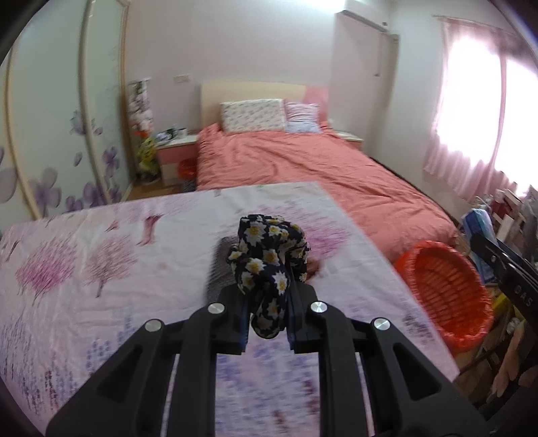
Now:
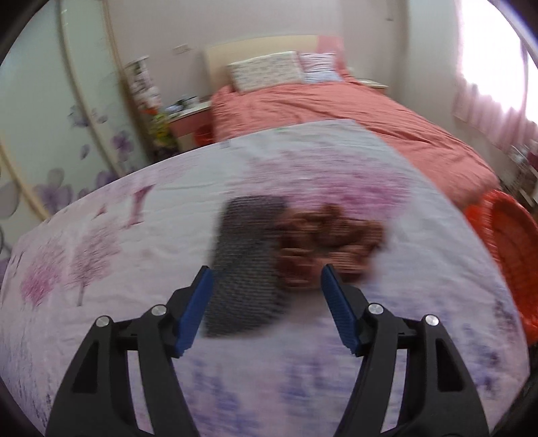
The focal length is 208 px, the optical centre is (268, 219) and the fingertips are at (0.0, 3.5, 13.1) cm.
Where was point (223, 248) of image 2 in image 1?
[219, 268]
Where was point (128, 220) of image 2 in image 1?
[142, 239]
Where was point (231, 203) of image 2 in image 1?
[224, 240]
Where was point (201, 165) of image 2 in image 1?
[200, 207]
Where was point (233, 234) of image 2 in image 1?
[225, 260]
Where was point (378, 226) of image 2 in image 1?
[317, 262]
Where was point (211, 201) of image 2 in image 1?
[210, 236]
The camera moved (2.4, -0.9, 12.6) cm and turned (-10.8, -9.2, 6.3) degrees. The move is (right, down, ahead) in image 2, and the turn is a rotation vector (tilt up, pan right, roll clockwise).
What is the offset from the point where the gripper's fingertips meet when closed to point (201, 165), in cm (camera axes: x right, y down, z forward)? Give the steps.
In image 1: (200, 207)
Lens distortion: small
Without the rotation = (200, 207) rotated by (10.8, 9.2, -6.3) degrees = (231, 174)
Parallax in x = 231 - 201 = 30 px
Pixels from centre = 231 - 268 = -37 px
Depth = (focal length × move right - pixels from centre × move ahead) / parallax = (208 × 2.4 - (-37) × 12.6) / 30 = (499.2 - (-466.2)) / 30 = 965.4 / 30 = 32.2 cm
Right of the camera ≈ -11.0 cm
Down from the camera ≈ -9.0 cm
Offset = (right, down, depth) - fingertips = (-11.0, -9.0, 32.2) - (0.0, 3.5, 13.1) = (-11.0, -12.5, 19.1) cm
Between the fingers? no
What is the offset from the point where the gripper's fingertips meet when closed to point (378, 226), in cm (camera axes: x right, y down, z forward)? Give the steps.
In image 1: (317, 262)
Lens distortion: too large to triangulate
Depth ≈ 15.3 cm
Right of the camera ≈ 9.0 cm
Down from the camera ≈ 0.5 cm
Offset = (right, down, depth) - fingertips = (9.0, 0.5, 15.3) - (0.0, 3.5, 13.1) = (9.0, -3.0, 2.2) cm
Between the fingers? no
